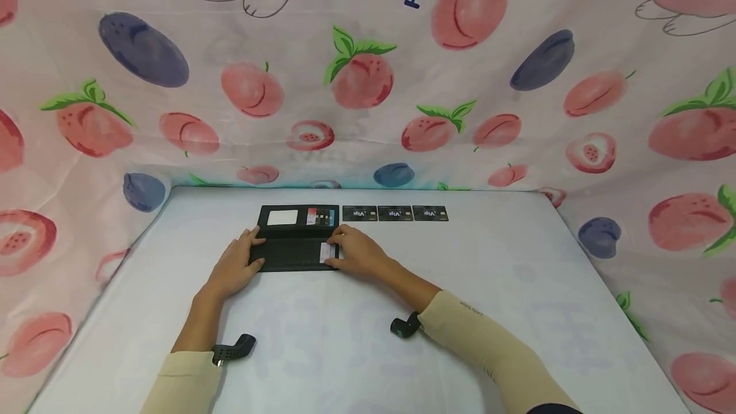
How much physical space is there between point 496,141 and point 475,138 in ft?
0.17

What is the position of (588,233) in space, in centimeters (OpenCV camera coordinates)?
(50.1, 6.3, 62.2)

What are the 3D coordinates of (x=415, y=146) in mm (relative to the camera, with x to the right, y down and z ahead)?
(103, -142, 579)

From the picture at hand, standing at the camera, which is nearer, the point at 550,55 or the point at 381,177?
the point at 550,55

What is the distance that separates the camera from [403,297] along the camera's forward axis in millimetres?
475

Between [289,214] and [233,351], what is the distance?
321 millimetres

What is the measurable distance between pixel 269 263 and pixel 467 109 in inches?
19.97

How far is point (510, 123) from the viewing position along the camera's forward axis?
567 millimetres

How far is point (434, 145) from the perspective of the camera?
58.4cm

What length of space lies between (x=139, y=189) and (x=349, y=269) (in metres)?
0.48

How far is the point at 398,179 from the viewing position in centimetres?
69.9

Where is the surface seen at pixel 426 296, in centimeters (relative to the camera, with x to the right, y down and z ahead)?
(10.0, 16.3, 45.8)

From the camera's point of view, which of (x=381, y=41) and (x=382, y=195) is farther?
(x=382, y=195)

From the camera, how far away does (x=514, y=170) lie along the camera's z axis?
68.3 centimetres

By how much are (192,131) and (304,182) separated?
0.27m

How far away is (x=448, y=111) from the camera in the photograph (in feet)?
1.65

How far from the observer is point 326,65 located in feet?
1.40

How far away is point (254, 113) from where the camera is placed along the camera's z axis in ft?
1.57

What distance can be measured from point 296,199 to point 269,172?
9.9 centimetres

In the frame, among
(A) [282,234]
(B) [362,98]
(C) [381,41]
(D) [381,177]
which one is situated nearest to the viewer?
(C) [381,41]

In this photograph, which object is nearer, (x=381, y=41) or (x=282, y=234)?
(x=381, y=41)

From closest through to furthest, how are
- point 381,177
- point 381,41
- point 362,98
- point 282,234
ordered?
point 381,41
point 362,98
point 282,234
point 381,177

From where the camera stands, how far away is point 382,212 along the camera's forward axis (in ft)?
2.23
